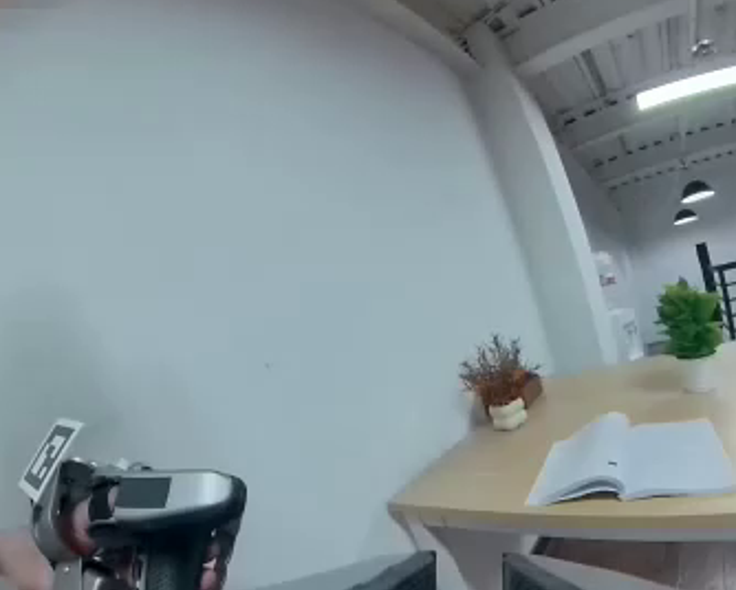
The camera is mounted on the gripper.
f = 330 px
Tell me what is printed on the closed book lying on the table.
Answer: The book is open, not closed.
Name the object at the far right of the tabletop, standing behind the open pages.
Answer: A potted green plant
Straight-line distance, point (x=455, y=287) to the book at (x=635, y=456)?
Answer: 864 mm.
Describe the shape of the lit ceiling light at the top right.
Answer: It is a long, straight, narrow bar.
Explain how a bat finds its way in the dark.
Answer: Many bats make high-pitched calls and listen for the echoes that bounce back.
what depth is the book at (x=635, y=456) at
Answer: 405 mm.
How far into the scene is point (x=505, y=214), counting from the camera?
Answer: 1745 mm.
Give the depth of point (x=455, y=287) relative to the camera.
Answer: 1201 mm.
